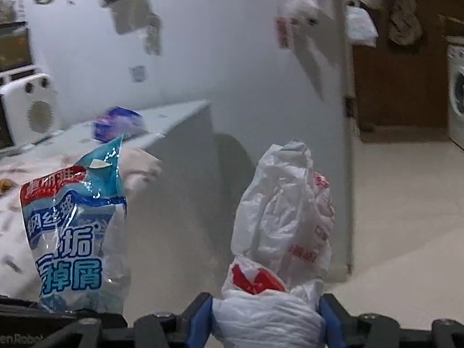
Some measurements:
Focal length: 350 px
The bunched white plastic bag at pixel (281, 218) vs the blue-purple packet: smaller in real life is the bunched white plastic bag.
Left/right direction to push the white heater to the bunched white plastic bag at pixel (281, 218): right.
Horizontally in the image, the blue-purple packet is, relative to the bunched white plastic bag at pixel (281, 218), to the left.
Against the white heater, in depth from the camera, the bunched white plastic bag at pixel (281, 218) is closer.
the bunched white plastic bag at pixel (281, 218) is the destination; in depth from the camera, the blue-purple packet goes closer
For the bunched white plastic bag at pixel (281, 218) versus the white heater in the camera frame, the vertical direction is down.
